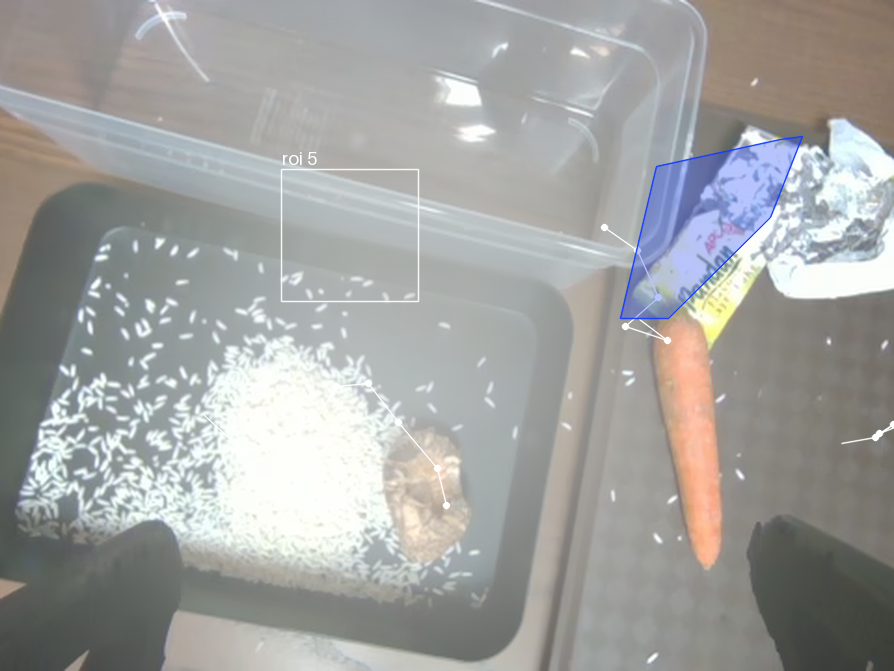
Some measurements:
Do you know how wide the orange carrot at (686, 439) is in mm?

about 24 mm

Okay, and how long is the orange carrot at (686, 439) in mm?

about 134 mm

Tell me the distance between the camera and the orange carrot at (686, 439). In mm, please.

about 320 mm

